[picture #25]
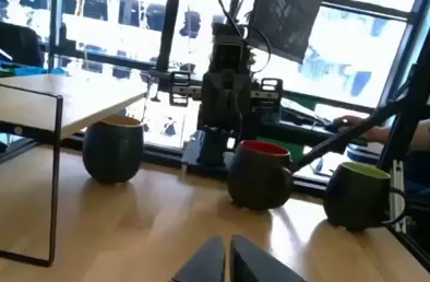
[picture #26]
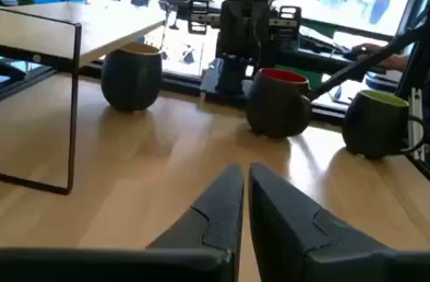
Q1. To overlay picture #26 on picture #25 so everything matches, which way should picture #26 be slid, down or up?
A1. Down.

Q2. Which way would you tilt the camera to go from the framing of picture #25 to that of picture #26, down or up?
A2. Down.

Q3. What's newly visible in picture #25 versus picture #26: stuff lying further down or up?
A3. Up.

